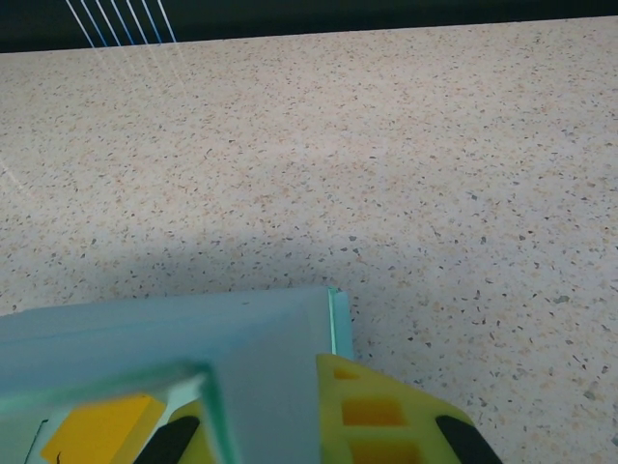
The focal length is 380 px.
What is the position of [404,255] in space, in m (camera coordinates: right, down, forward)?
(0.052, 0.011, 0.209)

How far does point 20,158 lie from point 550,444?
412 mm

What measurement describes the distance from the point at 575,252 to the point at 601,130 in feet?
0.35

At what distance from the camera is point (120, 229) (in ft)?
0.83

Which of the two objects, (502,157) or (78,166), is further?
(78,166)

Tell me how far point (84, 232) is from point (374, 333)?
0.669 feet

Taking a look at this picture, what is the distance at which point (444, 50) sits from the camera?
12.97 inches

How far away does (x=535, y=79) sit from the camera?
0.29 m

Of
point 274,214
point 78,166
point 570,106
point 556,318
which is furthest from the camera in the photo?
point 78,166

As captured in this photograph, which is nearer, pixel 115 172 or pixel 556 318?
pixel 556 318

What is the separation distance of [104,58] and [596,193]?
18.68 inches

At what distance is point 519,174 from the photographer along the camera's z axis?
0.766 ft

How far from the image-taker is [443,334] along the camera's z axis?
0.590 ft

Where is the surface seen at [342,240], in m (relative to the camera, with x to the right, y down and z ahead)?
(0.019, 0.003, 0.222)

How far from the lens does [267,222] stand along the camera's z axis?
9.34 inches

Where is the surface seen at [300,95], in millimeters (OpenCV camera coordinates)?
(-8, -118, 317)

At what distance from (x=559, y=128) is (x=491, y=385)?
0.19 metres

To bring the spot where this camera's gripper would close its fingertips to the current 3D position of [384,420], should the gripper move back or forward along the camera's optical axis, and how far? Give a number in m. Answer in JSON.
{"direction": "back", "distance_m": 0.021}

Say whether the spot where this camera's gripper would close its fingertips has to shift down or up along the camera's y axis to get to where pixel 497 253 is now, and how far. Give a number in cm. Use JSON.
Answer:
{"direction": "up", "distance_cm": 2.5}

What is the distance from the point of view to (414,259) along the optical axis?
20.7 cm

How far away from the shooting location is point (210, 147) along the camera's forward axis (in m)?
0.29

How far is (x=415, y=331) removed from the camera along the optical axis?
7.19 inches

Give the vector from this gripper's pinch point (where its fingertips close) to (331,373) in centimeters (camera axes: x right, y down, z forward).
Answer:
(0.3, -0.5, -1.3)

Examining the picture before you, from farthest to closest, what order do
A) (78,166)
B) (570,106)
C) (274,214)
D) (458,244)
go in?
(78,166)
(570,106)
(274,214)
(458,244)

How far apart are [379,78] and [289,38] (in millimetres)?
125

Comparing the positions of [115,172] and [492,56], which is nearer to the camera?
[115,172]

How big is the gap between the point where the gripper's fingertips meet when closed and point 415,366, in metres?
0.10
